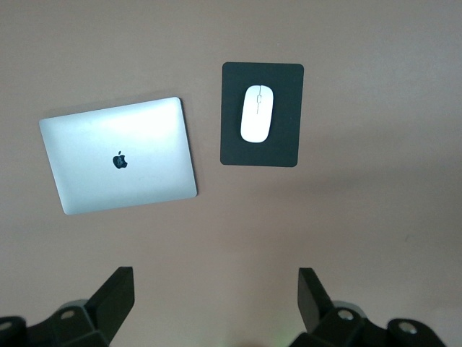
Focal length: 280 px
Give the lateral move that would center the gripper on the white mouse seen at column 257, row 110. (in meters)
right: 0.057 m
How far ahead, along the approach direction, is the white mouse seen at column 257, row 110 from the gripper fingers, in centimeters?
40.6 cm
